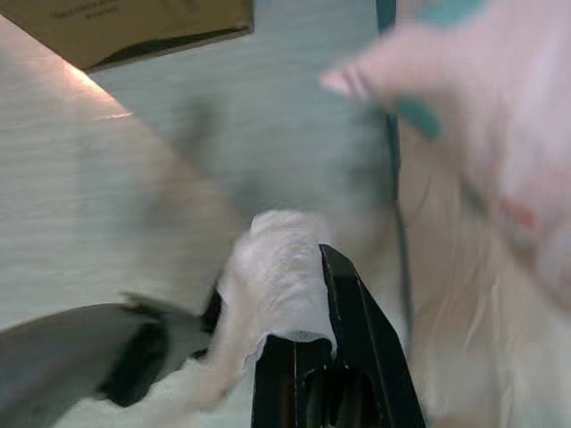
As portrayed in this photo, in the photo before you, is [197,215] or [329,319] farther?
[197,215]

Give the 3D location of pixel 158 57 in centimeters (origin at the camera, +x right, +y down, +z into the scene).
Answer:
(-31.4, -36.0, 87.1)

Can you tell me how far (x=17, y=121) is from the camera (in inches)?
34.85

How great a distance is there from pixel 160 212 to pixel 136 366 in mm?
514

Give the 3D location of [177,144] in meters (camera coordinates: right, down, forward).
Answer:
(-0.252, -0.143, 0.827)

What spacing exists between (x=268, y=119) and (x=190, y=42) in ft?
0.93

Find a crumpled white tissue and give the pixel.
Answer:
(272,268)

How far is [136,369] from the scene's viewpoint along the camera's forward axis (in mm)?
336

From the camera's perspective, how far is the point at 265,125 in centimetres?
80.7

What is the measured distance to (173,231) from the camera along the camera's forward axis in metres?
0.80

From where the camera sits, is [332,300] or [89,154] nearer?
[332,300]

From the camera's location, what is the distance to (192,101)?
83.9cm

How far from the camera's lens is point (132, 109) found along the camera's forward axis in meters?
0.85

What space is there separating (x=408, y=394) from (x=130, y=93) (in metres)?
0.94

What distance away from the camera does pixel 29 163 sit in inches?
33.85

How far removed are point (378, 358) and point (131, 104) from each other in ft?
3.02

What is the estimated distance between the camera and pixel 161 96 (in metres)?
0.85

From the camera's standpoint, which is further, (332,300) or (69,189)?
(69,189)
